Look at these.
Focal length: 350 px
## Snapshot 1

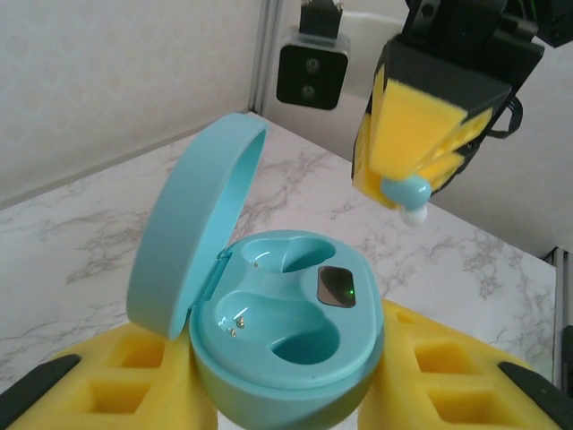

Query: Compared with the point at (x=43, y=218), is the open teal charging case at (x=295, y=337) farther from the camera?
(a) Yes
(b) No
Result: b
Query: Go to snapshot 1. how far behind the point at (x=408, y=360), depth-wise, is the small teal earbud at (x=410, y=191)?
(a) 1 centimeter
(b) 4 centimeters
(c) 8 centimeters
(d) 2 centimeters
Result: c
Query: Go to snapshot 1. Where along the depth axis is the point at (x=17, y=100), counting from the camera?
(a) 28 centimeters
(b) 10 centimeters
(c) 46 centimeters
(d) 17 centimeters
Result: c
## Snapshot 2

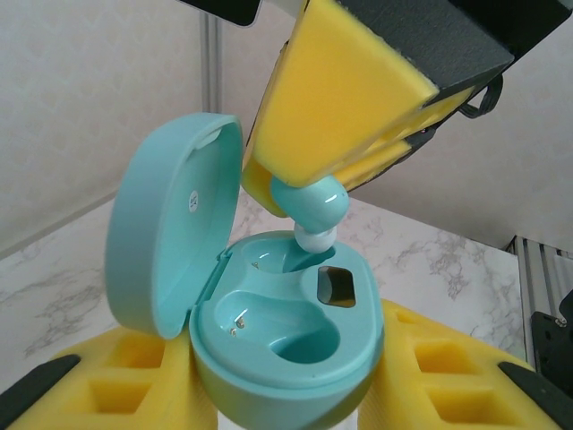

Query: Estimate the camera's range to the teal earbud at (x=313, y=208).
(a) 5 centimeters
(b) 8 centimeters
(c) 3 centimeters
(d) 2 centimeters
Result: b
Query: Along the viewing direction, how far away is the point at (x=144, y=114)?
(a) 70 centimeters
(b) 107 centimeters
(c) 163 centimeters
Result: a
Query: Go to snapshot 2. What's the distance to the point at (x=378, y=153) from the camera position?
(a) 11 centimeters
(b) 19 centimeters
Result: a
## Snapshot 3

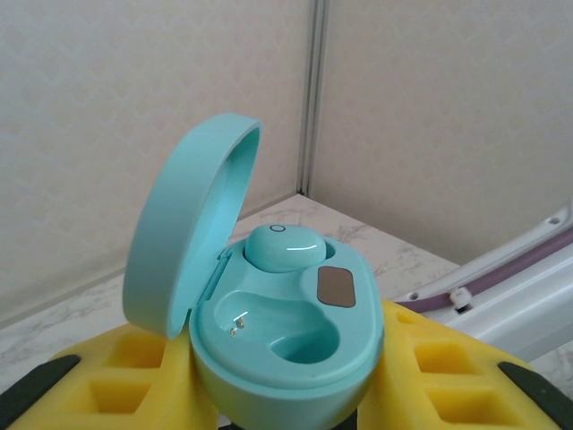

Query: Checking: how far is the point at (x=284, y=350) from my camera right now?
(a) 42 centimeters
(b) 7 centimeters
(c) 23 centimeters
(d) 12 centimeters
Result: b
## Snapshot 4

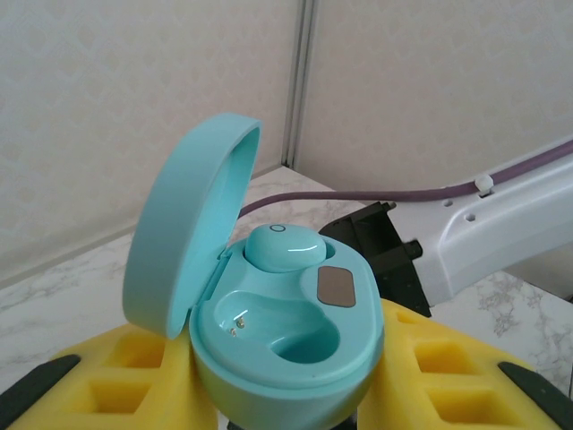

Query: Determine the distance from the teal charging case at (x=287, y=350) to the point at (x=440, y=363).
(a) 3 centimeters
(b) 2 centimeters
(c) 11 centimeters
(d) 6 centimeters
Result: a
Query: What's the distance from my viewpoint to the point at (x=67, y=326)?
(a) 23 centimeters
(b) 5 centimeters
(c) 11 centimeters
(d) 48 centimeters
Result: d
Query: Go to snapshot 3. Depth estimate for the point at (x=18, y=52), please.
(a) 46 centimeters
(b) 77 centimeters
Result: a
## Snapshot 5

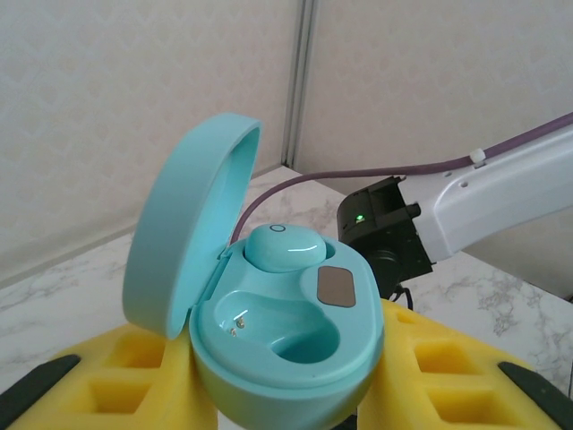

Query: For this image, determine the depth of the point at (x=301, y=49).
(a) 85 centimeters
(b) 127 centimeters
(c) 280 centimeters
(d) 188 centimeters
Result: a
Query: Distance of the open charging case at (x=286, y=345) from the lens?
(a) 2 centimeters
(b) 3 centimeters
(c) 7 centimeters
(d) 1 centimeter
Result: c
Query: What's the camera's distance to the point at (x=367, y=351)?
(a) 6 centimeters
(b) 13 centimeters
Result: a
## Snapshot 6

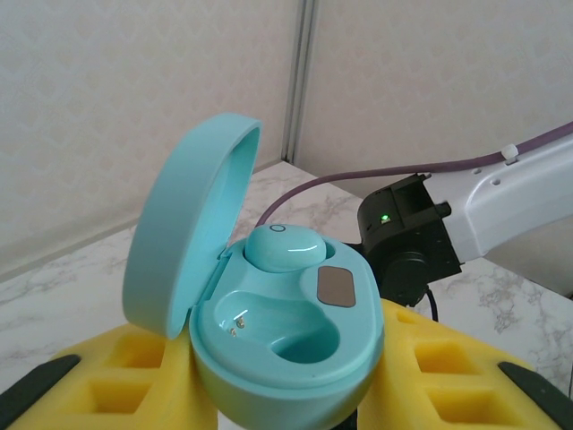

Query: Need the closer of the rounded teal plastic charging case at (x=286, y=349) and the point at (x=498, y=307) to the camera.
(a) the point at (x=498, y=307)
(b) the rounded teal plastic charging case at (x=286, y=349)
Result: b
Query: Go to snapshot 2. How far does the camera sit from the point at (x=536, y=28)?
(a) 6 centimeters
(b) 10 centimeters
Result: b
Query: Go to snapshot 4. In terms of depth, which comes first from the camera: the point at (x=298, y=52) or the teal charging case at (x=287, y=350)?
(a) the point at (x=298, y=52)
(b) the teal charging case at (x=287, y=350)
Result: b
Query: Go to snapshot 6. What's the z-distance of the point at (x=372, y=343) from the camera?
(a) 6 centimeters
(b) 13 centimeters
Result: a
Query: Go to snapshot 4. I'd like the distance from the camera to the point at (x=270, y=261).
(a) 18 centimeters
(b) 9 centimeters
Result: b
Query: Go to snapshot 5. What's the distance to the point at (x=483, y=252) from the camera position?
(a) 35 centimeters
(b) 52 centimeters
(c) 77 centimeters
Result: c
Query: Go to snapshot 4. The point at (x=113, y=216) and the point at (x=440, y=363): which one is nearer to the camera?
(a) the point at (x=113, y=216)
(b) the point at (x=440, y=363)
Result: b
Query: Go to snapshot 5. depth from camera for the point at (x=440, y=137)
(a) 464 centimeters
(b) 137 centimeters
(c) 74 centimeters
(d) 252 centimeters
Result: c
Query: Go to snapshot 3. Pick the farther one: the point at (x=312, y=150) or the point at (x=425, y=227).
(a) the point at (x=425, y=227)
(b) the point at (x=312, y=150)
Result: b
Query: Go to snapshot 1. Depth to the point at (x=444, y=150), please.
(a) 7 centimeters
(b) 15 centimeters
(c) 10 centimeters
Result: b
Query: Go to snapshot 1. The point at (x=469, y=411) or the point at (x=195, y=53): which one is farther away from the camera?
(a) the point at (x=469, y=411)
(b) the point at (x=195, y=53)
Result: b
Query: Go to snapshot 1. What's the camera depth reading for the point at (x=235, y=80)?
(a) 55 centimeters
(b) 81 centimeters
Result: b
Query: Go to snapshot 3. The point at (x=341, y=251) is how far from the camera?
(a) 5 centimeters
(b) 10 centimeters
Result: b
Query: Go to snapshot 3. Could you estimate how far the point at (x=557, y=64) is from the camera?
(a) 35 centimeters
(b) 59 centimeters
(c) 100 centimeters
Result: b
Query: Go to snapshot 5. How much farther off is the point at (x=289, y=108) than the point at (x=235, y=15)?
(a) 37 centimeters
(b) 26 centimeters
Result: b
